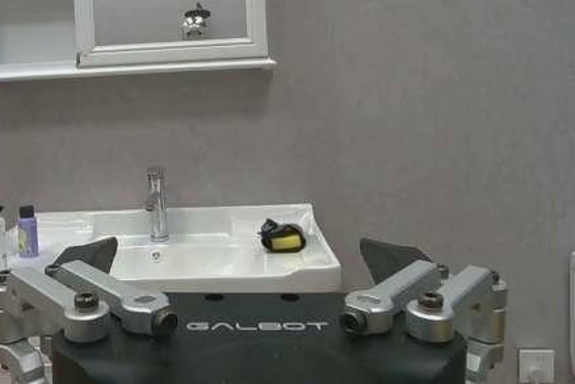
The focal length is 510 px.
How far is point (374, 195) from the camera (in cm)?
138.3
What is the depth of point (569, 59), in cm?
132.8
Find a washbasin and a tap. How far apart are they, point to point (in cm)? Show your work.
Washbasin: at (213, 254), depth ≈ 128.0 cm
Tap: at (155, 204), depth ≈ 131.8 cm
Difference in the image plane ≈ 19.0 cm
Depth difference = 131.8 - 128.0 = 3.8 cm
Total distance = √(difference in the image plane² + depth difference²) = √(19.0² + 3.8²) = 19.4 cm
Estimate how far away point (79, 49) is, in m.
1.292
